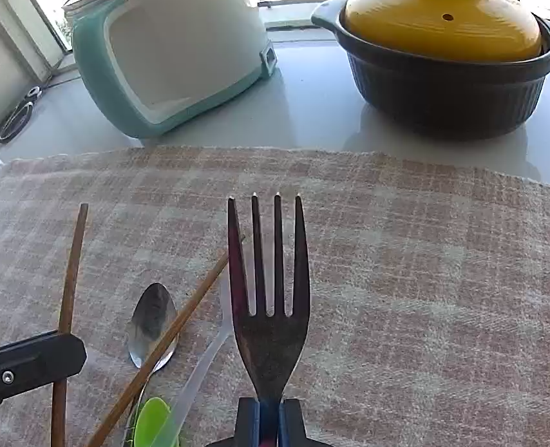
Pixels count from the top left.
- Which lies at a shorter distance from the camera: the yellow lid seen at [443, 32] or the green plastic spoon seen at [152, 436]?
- the green plastic spoon
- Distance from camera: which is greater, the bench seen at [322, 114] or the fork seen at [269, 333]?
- the bench
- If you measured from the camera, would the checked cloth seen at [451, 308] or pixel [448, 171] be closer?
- the checked cloth seen at [451, 308]
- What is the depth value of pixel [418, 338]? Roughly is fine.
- approximately 18 cm
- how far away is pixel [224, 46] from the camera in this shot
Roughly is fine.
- approximately 32 cm
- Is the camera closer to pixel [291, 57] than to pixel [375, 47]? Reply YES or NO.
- NO
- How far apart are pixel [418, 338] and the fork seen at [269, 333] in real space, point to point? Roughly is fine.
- approximately 9 cm
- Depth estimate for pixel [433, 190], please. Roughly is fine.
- approximately 24 cm
